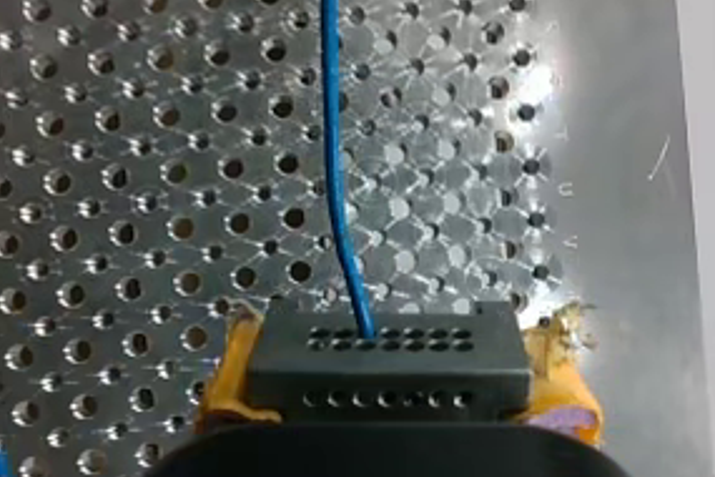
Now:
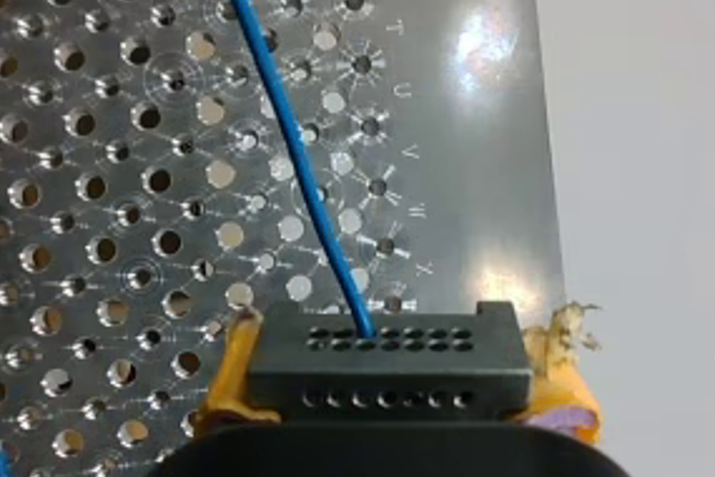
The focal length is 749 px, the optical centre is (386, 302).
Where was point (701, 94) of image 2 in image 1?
out of view
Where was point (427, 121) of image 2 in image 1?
[585, 215]
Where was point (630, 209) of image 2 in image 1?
out of view
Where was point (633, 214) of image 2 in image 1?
out of view
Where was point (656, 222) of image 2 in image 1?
out of view
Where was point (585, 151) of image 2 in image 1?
out of view
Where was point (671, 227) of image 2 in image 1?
out of view
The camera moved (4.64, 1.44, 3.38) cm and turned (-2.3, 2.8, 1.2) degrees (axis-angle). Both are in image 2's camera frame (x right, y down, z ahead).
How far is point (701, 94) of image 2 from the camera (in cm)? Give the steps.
In image 1: out of view, so can't triangulate
Depth ≈ 27.4 cm
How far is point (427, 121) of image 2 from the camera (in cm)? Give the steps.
In image 1: (585, 215)
Lens distortion: small
Without the rotation = (585, 215) rotated by (2.3, -2.8, -1.2) degrees = (545, 182)
Disparity in x = 545 − 427 = 118 px
Pixels from centre = 545 − 386 = 159 px
Depth = (focal length × move right − pixels from centre × move ahead) ÷ disparity = (749 × 4.64 − 159 × 3.38) ÷ 118 = (3475.36 − 537.42) ÷ 118 = 2937.94 ÷ 118 = 24.9 cm
